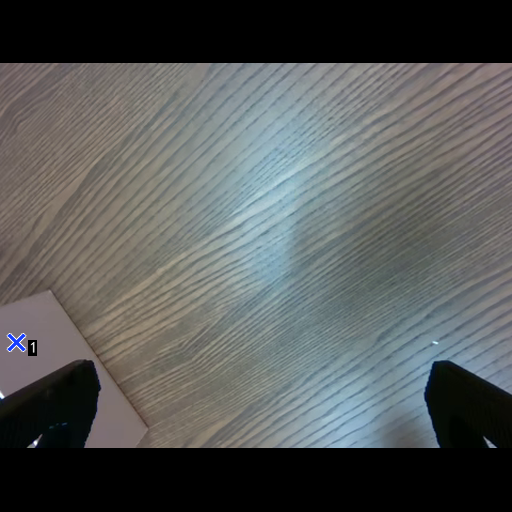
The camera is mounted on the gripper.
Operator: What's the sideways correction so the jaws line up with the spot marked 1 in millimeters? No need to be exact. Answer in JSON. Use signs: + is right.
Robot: {"right_mm": -216}
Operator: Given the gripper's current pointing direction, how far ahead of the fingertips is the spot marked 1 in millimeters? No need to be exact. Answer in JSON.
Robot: {"answer_mm": 172}
